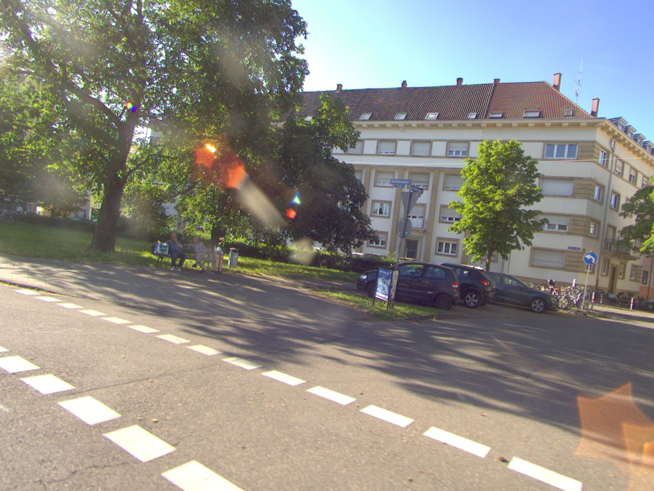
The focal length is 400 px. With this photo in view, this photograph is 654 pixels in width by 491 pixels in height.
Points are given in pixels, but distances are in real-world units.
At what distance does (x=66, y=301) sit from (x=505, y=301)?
1640 cm

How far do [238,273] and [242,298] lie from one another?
549 centimetres

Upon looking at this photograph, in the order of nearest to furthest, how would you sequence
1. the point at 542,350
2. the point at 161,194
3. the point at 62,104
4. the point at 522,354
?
1. the point at 522,354
2. the point at 542,350
3. the point at 62,104
4. the point at 161,194

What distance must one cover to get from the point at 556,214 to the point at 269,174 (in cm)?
2801

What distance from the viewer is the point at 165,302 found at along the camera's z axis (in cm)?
897

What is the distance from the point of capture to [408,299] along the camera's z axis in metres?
15.4

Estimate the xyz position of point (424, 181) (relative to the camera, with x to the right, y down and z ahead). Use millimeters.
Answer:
(10017, -6229, 40835)

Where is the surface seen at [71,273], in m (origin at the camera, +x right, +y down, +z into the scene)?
(-6.52, 0.70, 10.72)

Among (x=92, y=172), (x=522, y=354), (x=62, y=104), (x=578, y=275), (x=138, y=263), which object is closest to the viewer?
(x=522, y=354)

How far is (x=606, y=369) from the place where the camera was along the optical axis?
707 centimetres

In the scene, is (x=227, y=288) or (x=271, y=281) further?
(x=271, y=281)

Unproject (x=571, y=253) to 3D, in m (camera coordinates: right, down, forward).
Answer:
(21.32, 0.66, 34.01)

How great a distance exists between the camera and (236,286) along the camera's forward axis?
12156mm

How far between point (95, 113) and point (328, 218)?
889cm

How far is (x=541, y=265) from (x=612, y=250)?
886 centimetres

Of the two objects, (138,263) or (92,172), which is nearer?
(138,263)

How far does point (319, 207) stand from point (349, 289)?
4187 millimetres

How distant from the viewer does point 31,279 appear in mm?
9232

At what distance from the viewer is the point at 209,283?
11949 mm

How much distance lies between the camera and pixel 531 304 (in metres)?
17.1

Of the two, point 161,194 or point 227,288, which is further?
point 161,194

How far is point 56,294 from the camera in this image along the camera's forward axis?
822 cm

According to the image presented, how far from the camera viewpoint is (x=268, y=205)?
15864 millimetres
